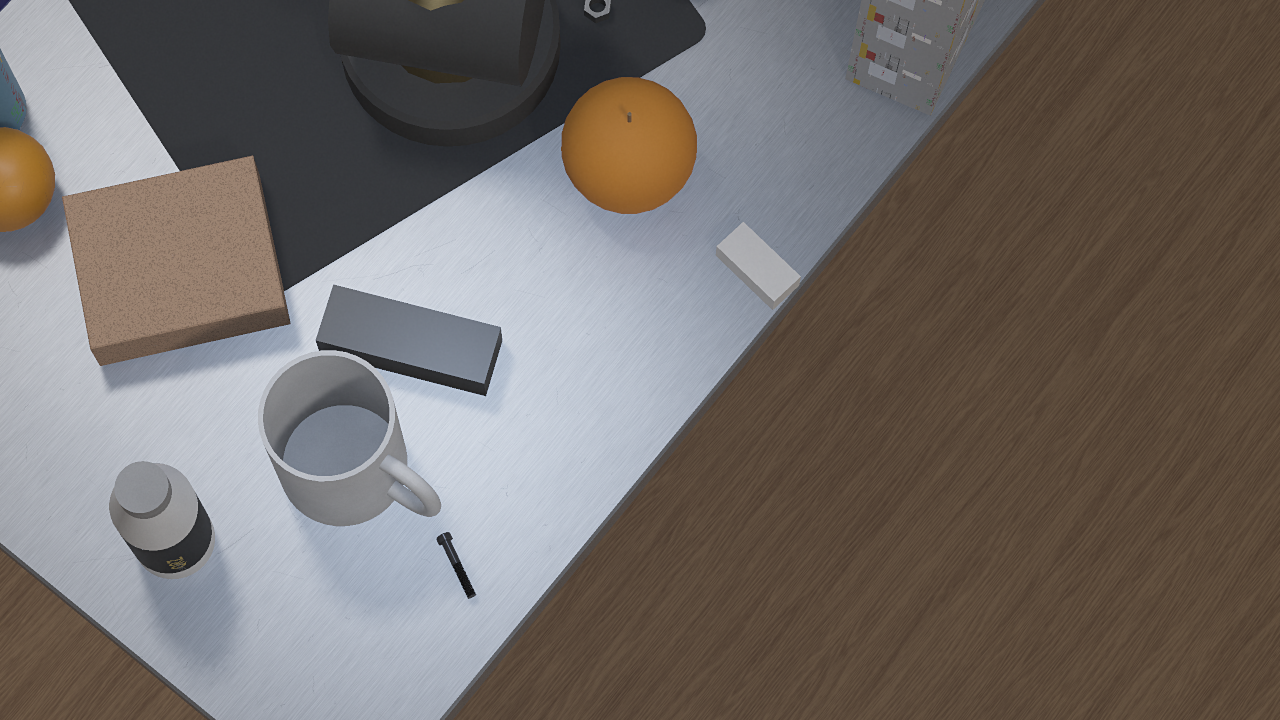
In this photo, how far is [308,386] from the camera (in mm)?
1568

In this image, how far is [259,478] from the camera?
5.270ft

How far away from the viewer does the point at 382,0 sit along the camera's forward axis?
5.116ft

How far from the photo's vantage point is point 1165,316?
2599 millimetres

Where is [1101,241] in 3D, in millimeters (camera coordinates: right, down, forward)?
(455, -117, 2622)

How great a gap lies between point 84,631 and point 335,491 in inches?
41.05

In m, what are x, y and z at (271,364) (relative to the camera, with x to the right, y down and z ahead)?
(-0.226, 0.003, 1.629)

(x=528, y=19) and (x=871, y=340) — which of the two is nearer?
(x=528, y=19)

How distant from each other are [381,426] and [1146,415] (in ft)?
3.779

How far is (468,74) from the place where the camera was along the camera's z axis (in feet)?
5.259

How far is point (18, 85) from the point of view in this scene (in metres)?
1.657

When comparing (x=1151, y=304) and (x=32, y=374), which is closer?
(x=32, y=374)

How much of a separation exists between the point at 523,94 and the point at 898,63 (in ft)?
0.762

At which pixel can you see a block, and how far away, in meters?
(411, 339), 1.607 meters

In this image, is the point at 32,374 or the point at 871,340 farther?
the point at 871,340

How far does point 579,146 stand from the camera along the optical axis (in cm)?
160.6

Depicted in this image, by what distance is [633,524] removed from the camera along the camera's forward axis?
8.293 ft

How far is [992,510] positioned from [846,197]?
926 millimetres

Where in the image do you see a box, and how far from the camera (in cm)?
(175, 261), 161.1 cm
